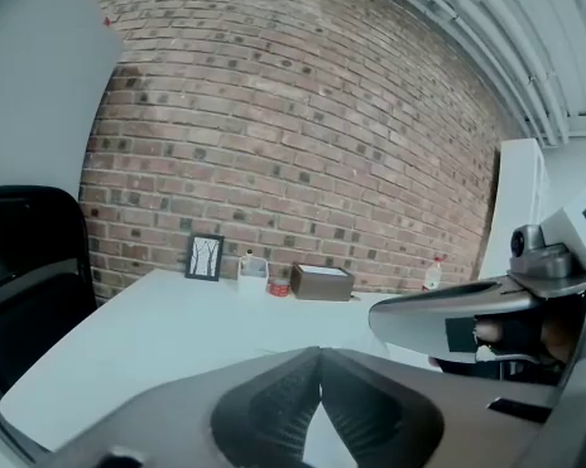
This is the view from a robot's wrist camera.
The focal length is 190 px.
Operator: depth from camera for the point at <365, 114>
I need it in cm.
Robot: Its depth is about 69.3 cm.
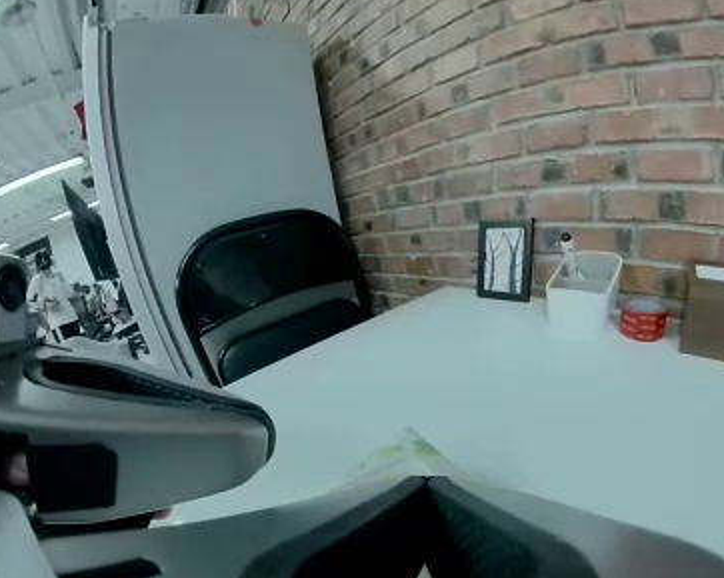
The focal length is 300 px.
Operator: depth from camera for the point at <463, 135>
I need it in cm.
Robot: Its depth is about 55.7 cm.
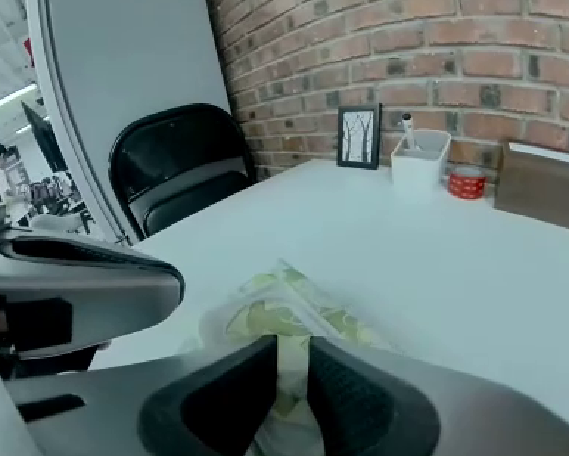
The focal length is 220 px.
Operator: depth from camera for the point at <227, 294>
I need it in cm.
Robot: Its depth is about 25.4 cm.
